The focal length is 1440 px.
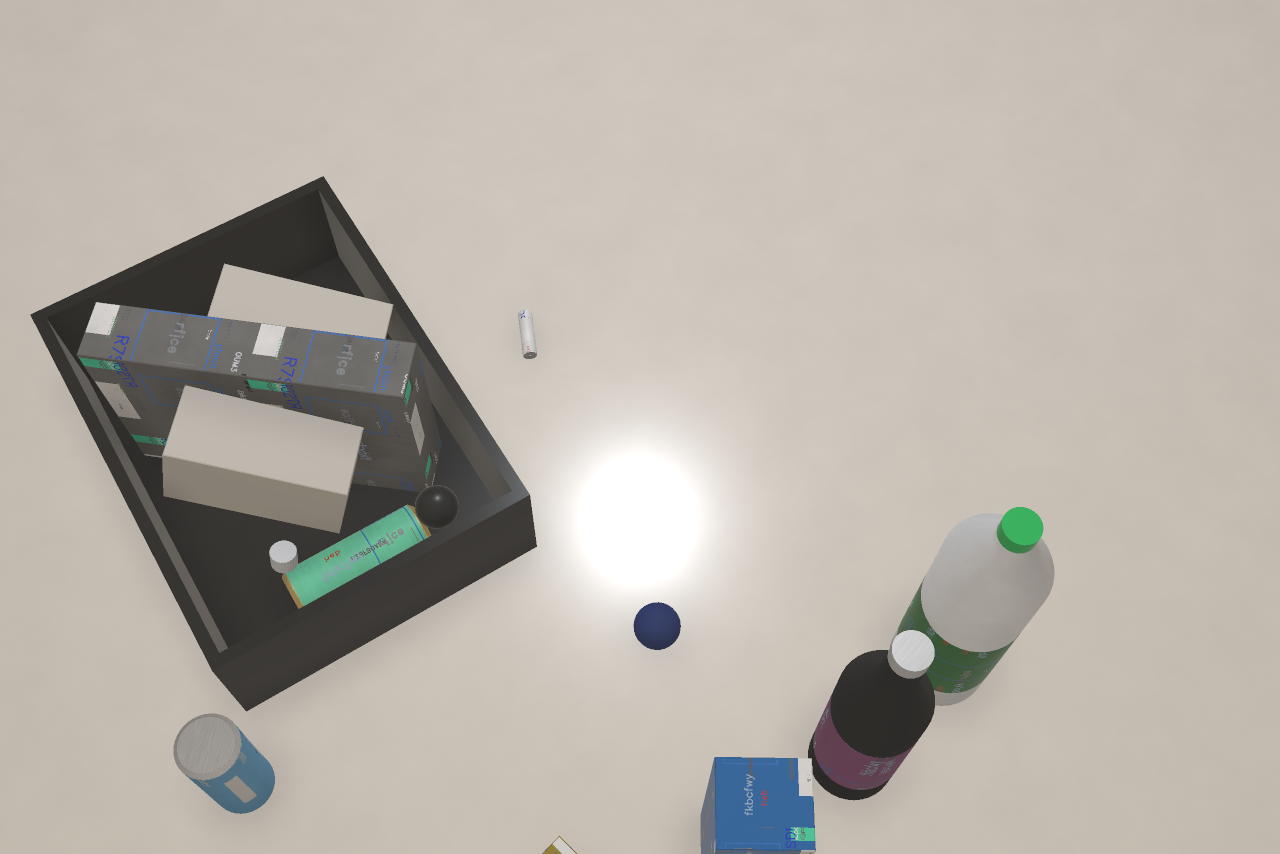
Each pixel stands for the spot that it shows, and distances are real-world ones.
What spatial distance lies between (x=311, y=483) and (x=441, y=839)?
325 mm

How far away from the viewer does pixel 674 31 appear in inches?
64.72

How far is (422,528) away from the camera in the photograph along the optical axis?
1304 millimetres

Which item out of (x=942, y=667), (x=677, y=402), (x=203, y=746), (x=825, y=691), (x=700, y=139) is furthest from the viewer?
(x=700, y=139)

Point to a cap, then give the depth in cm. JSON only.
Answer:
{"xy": [283, 556], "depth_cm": 127.6}

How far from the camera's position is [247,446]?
122.5cm

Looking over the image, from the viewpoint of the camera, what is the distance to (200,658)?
130.2 cm

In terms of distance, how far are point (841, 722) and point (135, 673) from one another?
639 mm

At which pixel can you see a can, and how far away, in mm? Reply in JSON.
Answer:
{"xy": [224, 763], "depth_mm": 1126}

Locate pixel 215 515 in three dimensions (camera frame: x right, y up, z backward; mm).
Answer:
(-403, -84, -1363)

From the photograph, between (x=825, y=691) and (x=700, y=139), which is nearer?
(x=825, y=691)

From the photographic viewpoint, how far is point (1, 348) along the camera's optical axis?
4.740ft

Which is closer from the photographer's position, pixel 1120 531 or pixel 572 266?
pixel 1120 531

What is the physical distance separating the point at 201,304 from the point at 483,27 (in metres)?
0.472

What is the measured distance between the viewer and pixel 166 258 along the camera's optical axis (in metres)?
1.354

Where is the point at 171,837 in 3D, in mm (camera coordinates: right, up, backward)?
(-402, -352, -1231)

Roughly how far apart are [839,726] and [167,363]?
2.068ft

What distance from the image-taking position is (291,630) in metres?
1.196

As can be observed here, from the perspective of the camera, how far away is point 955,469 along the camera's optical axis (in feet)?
4.587
